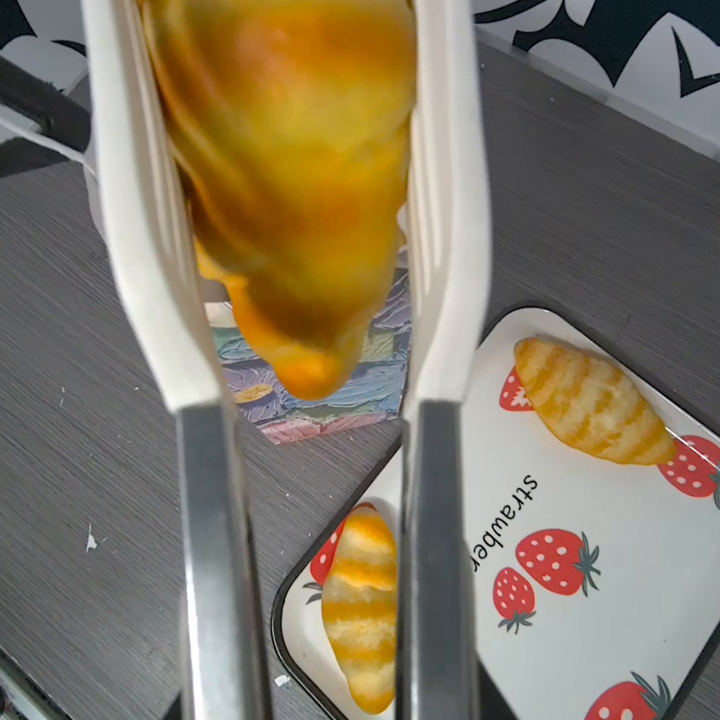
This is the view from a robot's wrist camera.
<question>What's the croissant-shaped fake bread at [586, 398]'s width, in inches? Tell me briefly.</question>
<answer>2.7 inches wide.</answer>
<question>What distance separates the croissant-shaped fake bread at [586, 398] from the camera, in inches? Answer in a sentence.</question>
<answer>I'd estimate 15.3 inches.</answer>
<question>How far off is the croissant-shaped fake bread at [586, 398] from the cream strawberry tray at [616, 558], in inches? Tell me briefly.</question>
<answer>Roughly 4.9 inches.</answer>
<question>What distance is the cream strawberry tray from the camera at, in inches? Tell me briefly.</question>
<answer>Approximately 15.8 inches.</answer>
